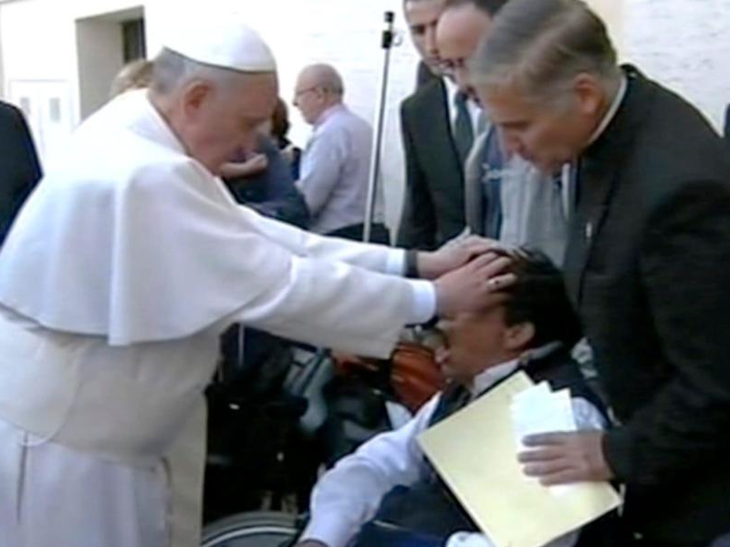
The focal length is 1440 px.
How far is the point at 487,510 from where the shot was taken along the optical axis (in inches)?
86.3

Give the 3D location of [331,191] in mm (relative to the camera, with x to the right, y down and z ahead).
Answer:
(-134, -329, 5803)

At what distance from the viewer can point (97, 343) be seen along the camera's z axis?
2.49 meters

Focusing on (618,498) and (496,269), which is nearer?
(618,498)

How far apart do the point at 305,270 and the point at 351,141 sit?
3.50 m

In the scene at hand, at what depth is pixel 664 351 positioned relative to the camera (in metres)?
1.94

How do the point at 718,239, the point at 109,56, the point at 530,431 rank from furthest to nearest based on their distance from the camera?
the point at 109,56, the point at 530,431, the point at 718,239

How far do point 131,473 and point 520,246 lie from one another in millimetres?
831

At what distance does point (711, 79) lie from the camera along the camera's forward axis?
13.3 ft

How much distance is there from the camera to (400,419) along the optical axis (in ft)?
10.6

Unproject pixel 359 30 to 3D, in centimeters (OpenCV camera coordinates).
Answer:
(-3, -110, 654)

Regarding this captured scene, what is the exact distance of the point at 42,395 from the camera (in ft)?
8.34

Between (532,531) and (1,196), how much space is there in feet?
4.27

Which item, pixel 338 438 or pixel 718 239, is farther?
pixel 338 438

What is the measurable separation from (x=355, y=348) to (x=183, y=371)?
317 millimetres

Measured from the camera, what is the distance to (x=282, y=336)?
98.4 inches

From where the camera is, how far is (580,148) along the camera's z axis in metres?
2.00

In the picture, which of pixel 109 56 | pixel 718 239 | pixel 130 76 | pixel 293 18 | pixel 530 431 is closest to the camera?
pixel 718 239

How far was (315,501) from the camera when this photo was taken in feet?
8.47

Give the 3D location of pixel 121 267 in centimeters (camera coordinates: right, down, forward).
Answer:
(-40, -1, 238)

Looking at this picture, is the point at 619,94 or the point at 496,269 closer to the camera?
the point at 619,94

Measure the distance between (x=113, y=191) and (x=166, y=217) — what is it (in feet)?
0.31

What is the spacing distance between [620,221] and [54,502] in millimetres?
1235
